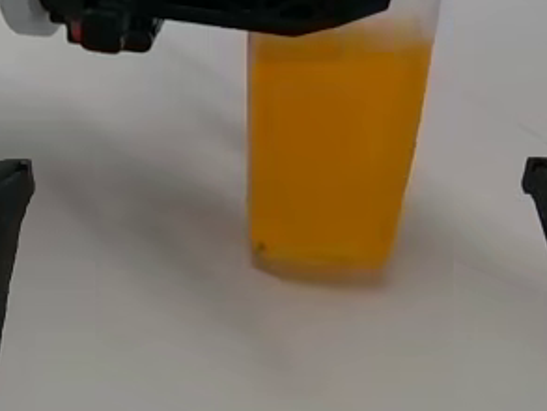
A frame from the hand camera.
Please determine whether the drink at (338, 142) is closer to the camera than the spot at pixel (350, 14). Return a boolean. False
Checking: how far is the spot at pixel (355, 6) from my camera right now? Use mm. About 214 millimetres.
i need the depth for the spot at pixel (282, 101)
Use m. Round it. About 0.24 metres.
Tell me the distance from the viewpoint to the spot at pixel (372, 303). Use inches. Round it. About 11 inches.
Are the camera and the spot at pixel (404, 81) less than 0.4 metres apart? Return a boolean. True
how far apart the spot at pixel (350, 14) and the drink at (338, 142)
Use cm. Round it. About 5 centimetres.
